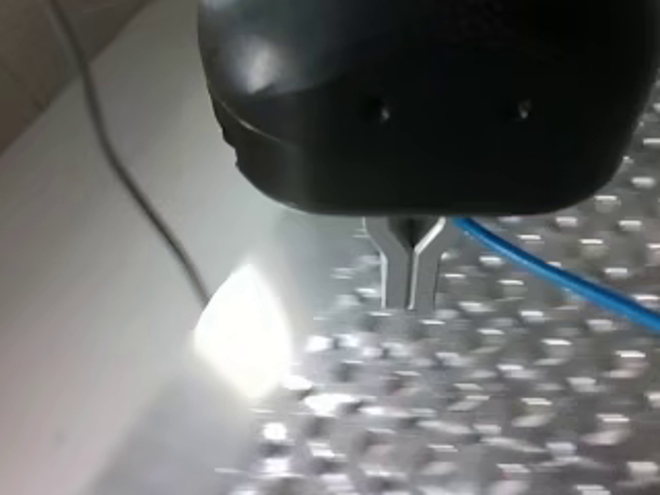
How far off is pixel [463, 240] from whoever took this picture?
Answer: 0.225 m
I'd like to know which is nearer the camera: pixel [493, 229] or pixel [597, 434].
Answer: pixel [597, 434]
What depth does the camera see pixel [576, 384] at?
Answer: 0.171 m
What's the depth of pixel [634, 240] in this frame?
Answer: 0.196 m
